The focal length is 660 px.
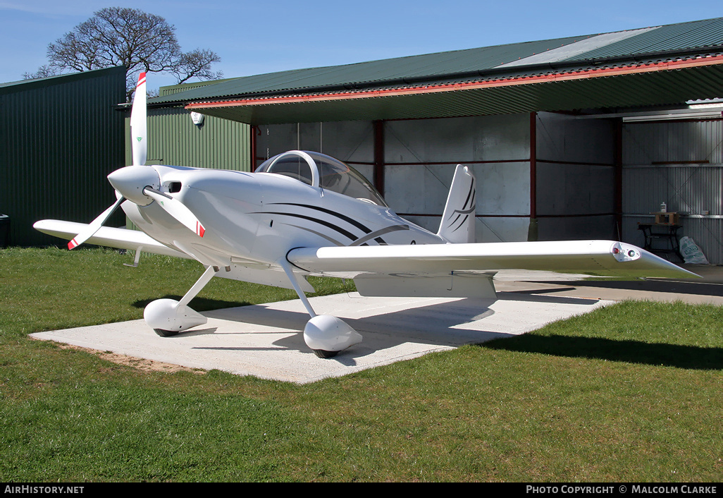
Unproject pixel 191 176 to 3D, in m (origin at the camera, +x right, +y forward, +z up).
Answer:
(-1.65, 6.35, 0.70)

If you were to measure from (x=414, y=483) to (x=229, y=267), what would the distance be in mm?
4521

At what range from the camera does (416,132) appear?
53.6 ft

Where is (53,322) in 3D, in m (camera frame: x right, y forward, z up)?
(-3.85, 8.21, -0.92)

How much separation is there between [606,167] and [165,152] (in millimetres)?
11838

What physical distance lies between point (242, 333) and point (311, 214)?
5.73ft

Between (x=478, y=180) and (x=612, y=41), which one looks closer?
(x=612, y=41)

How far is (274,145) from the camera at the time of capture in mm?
16953

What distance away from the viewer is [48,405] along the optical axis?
478 cm

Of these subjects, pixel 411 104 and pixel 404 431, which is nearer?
pixel 404 431

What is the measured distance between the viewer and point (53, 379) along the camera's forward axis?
5590 millimetres

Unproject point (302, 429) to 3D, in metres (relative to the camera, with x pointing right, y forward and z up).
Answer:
(-0.39, 4.39, -1.20)

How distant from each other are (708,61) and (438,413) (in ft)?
22.7

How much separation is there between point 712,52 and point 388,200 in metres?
8.84

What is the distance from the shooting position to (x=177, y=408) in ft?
15.6

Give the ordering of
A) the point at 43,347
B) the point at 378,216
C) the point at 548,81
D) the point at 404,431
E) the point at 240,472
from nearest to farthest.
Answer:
1. the point at 240,472
2. the point at 404,431
3. the point at 43,347
4. the point at 378,216
5. the point at 548,81

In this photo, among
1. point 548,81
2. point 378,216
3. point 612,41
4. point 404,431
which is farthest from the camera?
point 612,41

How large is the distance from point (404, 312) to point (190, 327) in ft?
10.4

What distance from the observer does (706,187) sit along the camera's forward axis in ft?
54.9

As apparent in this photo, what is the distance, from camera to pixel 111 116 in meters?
23.2

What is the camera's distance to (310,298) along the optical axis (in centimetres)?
1093

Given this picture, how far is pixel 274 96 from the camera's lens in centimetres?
1413

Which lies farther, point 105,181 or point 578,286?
point 105,181
